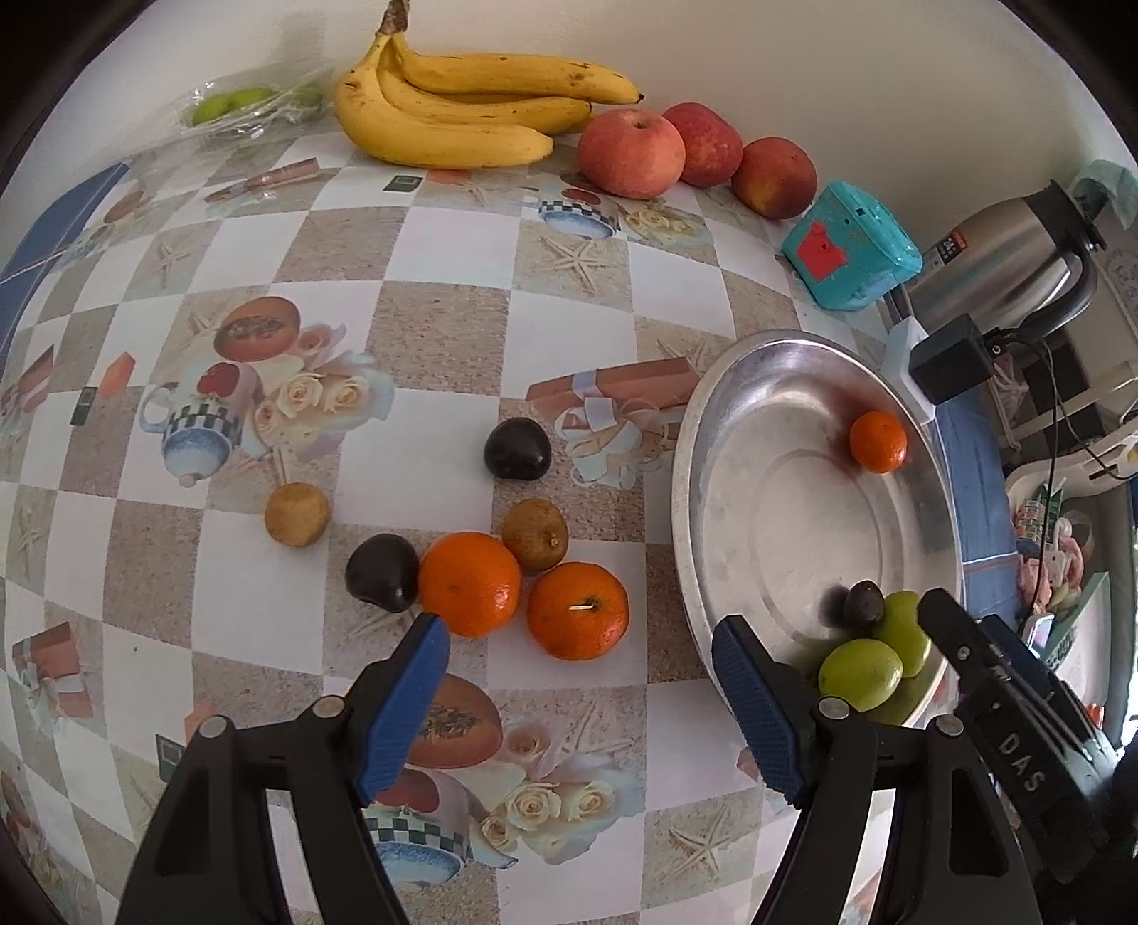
Input: Switching this landscape shot to portrait by rotating it 90 degrees to the left, is the orange at pixel (468, 576) below or above the green fruit at pixel (859, 672)? Format: JSON
Output: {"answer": "below"}
Input: Working left-to-right across the frame, which of the dark fruit at pixel (519, 451) and the green fruit at pixel (859, 672) gets handled last, the dark fruit at pixel (519, 451) or the green fruit at pixel (859, 672)? Format: JSON
Output: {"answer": "the green fruit"}
Input: With a dark bar growing down from the image's top, would the green fruit at pixel (859, 672) stay uncovered longer than the dark fruit at pixel (519, 451)? Format: JSON
Output: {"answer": "yes"}
Input: Scrolling through this picture from its lower end, which of the green fruit at pixel (859, 672) or the dark fruit at pixel (519, 451) do you come across first? Format: JSON
Output: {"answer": "the green fruit"}
